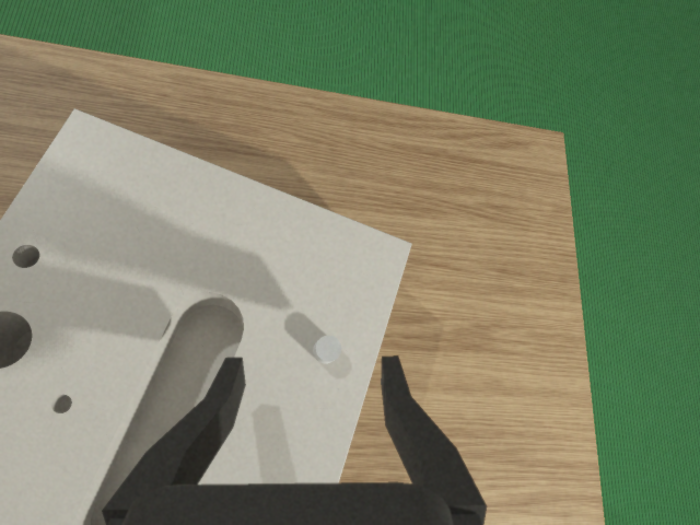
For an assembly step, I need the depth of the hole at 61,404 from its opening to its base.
roughly 0.7cm
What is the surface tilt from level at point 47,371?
roughly 0 deg
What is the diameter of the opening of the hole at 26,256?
roughly 1.0cm
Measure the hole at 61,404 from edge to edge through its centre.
roughly 0.7cm
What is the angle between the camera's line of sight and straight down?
roughly 21 deg
